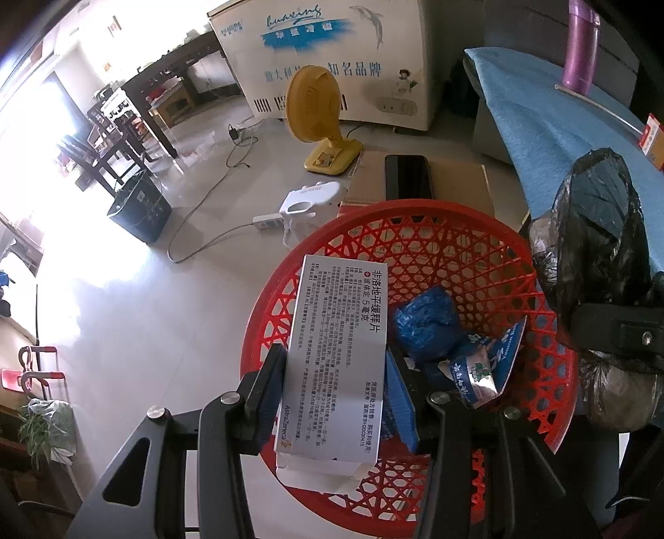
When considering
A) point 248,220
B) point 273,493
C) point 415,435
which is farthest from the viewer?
point 248,220

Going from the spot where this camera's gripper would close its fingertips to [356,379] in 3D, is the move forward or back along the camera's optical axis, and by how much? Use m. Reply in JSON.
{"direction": "back", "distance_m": 0.028}

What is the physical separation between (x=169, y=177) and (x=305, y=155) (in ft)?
3.484

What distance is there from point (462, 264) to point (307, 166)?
38.27 inches

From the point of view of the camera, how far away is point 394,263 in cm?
22.9

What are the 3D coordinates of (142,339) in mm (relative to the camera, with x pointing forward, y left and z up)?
(895, 845, -250)

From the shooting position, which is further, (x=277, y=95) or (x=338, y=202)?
(x=277, y=95)

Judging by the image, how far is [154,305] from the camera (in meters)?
0.951

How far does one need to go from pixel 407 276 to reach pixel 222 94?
2.833 metres

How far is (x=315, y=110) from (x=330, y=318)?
956mm

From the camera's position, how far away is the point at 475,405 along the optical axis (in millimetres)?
162

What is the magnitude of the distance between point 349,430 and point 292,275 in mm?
118

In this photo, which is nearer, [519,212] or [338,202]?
[338,202]

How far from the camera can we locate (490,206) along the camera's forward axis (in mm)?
323

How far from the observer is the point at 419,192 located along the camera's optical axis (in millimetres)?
340

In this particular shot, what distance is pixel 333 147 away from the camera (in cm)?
99.6

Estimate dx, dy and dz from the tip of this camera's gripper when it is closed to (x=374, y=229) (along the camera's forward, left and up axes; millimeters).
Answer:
(76, -36, 81)

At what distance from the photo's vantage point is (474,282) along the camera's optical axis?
20.8 centimetres

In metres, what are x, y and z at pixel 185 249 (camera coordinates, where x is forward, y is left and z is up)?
(1.033, 0.675, 0.159)

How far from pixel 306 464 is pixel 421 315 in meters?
0.156

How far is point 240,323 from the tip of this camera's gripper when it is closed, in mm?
767

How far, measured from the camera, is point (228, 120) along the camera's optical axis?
1569 millimetres

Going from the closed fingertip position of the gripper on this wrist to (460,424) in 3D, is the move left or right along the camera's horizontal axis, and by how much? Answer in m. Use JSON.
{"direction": "right", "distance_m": 0.039}

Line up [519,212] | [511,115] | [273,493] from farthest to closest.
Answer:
[519,212] → [273,493] → [511,115]

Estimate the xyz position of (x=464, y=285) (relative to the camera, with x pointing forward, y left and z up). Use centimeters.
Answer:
(22.0, -12.7, -0.1)

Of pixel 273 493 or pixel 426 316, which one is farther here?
pixel 273 493

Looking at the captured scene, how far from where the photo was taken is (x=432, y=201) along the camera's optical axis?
0.596ft
